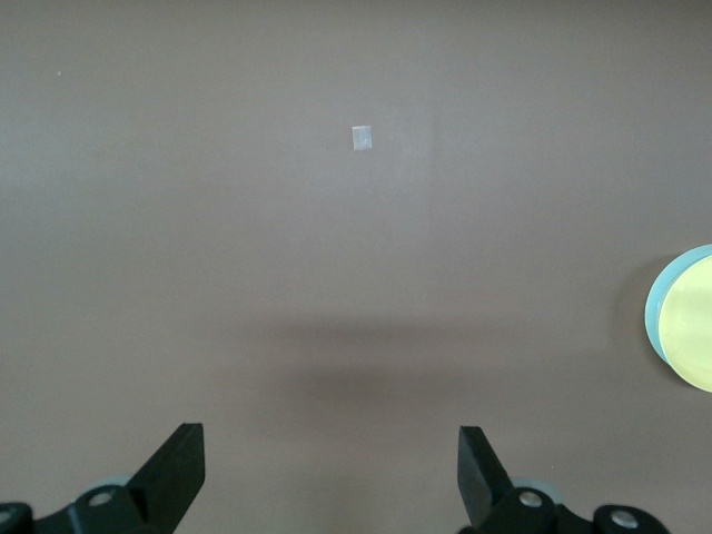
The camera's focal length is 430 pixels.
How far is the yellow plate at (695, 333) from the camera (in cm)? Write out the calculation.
True size: about 14.2 cm
Edge pixels: (685, 270), (685, 379)
Size in the image = 379 - 270 = 109 px
Distance from the camera = focal length * true size / size in the image = 430 * 14.2 / 109 = 56.0 cm
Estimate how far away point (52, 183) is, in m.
0.59
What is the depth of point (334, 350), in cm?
60.2
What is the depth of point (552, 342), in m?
0.58
